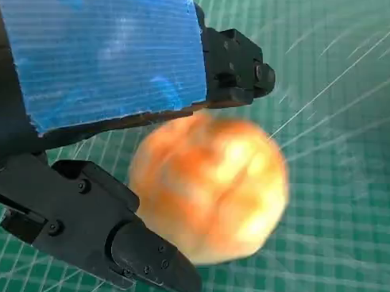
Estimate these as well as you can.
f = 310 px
Q: How far is the roll at (208, 190) from me, looking through this camera? (in millimetres) Digits only.
A: 129
Q: Of point (271, 52) and the green gridded cutting mat at (352, 229), which has the smaller depth?
A: green gridded cutting mat at (352, 229)
Q: Please estimate how far the roll at (208, 190) lies from the green gridded cutting mat at (352, 229). (in millimetres) Digits only.
A: 86
Q: Between point (107, 214) and point (294, 190), which is further from where the shot was taken?
A: point (294, 190)
Q: Can you tell how far point (289, 175) is from the camera? (in millimetres) Digits only.
A: 178
